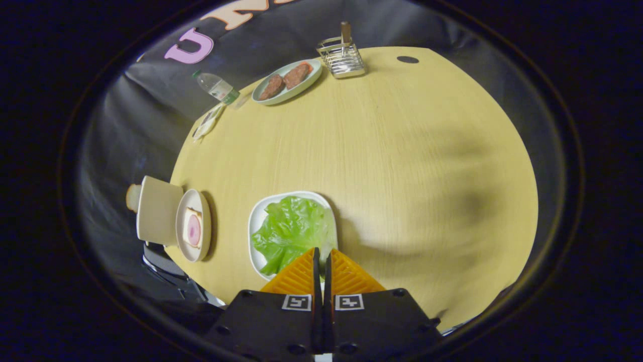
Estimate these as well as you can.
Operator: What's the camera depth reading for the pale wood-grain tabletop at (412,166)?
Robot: Relative to the camera, the pale wood-grain tabletop at (412,166) sits at a depth of 18.8 centimetres.
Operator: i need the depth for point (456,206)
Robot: The distance from the camera to point (456,206) comes out to 15.1 centimetres.
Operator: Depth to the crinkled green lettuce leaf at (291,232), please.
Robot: The depth at the crinkled green lettuce leaf at (291,232) is 18.7 centimetres.
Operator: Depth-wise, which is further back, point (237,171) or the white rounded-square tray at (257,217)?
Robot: Ranking point (237,171) and the white rounded-square tray at (257,217) by depth, the farther comes out as point (237,171).
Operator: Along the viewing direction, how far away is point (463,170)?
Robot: The z-distance from the camera to point (463,170) is 15.9 centimetres.
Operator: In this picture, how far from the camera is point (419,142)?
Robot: The distance between the lens and point (419,142) is 19.4 centimetres.
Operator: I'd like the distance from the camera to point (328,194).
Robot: The camera sees point (328,194) at a depth of 21.7 centimetres.
